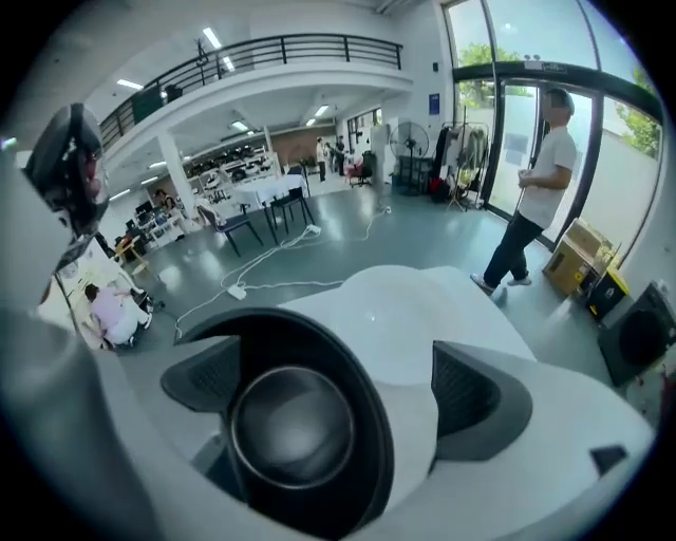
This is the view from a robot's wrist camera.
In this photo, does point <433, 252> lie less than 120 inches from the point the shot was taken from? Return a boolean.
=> true
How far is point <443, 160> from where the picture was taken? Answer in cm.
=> approx. 237.1 centimetres
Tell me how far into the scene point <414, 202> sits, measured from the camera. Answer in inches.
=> approx. 106.8 inches
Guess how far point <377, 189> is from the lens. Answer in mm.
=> approx. 3505 millimetres
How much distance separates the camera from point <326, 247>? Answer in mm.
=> approx. 1801 millimetres
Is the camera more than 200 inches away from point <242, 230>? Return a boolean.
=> false
